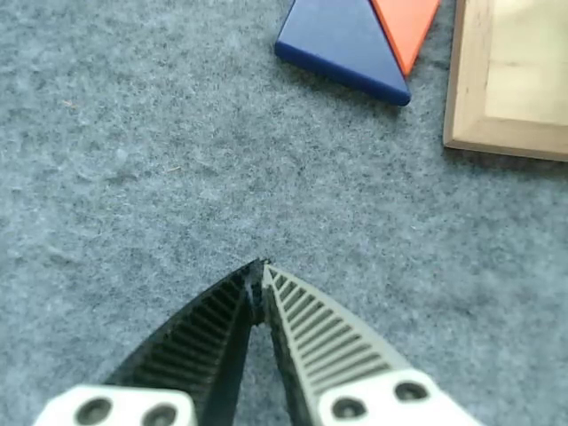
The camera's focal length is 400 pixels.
**Question:** How far apart are pixel (484,144) and the dark blue triangle at (345,41) in real space, point to point? Measure in mm.
**Answer:** 56 mm

**Question:** Estimate the distance between the camera and the dark blue triangle at (345,41). Measure in mm.
**Answer:** 131 mm

**Question:** Please tell me the depth of pixel (196,141) as seen from the camera. Measure in mm.
**Answer:** 139 mm

**Question:** distance from pixel (286,152) to pixel (235,189)? Measure in mm.
**Answer:** 22 mm

**Question:** What distance is pixel (234,59) from the camera at? Measure in mm.
**Answer:** 142 mm

**Question:** How far off is pixel (546,193) from whoever took this picture? Measure in mm.
**Answer:** 134 mm

**Question:** what is distance of pixel (286,152) to the camera
Measure in mm.
**Answer:** 138 mm

**Question:** Camera-to-pixel (484,144) range? Measure in mm.
**Answer:** 128 mm

